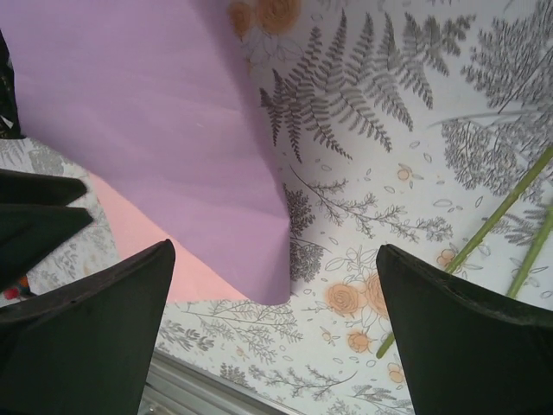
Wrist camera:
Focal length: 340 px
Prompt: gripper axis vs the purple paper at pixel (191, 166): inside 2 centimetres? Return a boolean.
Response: false

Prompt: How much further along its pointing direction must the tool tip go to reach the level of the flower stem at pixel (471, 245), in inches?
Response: 1.3

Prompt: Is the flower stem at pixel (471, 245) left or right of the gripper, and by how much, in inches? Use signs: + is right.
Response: +4.7

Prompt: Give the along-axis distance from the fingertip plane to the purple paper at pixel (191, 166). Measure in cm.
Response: 7.1

